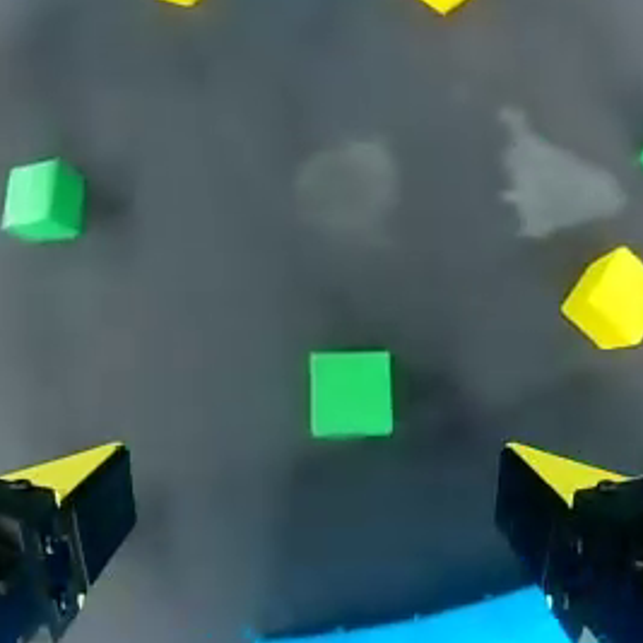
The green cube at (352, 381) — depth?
Measured from the camera, the green cube at (352, 381) is 17.8 cm away.
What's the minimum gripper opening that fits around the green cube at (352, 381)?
The width across the green cube at (352, 381) works out to 2.8 cm.
